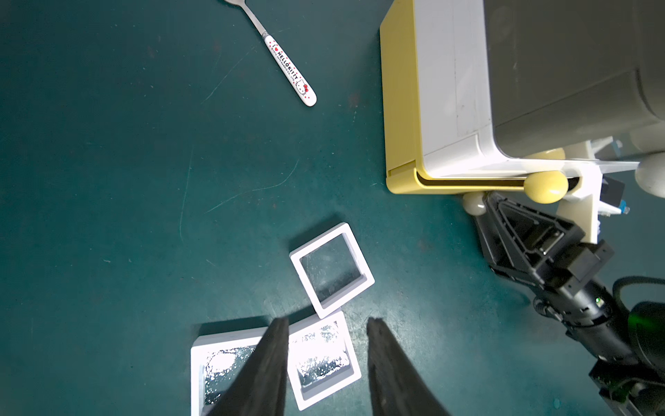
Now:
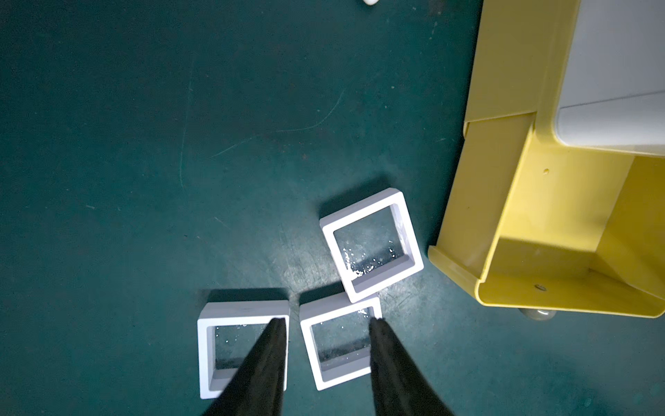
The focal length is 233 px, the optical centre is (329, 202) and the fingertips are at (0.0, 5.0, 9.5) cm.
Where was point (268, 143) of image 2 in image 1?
[247, 199]
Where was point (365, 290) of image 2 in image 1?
[331, 306]
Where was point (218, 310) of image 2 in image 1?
[209, 339]
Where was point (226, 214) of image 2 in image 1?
[215, 256]
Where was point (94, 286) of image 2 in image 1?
[101, 331]
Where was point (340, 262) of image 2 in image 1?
[308, 284]
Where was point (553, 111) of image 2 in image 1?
[421, 158]
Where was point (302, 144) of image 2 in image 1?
[271, 197]
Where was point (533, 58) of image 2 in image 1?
[408, 129]
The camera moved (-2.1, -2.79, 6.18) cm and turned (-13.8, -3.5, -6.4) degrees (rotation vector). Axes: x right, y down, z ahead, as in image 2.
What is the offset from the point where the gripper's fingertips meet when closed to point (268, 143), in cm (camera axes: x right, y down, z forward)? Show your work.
In image 1: (247, 199)
Lens distortion: small
Corrected for the turn = (247, 199) rotated by (13.8, 3.5, 6.4) degrees = (264, 134)
Disparity in y = 134 - 143 = -9 px, too small to triangulate
Depth by eye ≈ 17.5 cm
Right of the camera ≈ -4.6 cm
Down from the camera ≈ -4.2 cm
From the fingertips = (right, down, depth) - fingertips = (-4.6, -4.2, 17.5) - (0.0, 5.0, 9.5) = (-4.6, -9.2, 8.0) cm
Between the fingers? no
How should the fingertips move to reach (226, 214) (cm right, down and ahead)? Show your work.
In image 1: (215, 256)
Lens distortion: small, but non-square pixels can throw off triangulation
Depth by eye ≈ 18.0 cm
Right of the camera = (x - centre x) × depth / focal length = (226 - 329) × 18.0 / 233 = -8.0 cm
Down from the camera = (y - centre y) × depth / focal length = (214 - 202) × 18.0 / 233 = 0.9 cm
From the fingertips = (right, down, depth) - fingertips = (-8.0, 0.9, 18.0) - (0.0, 5.0, 9.5) = (-8.0, -4.1, 8.5) cm
Between the fingers? no
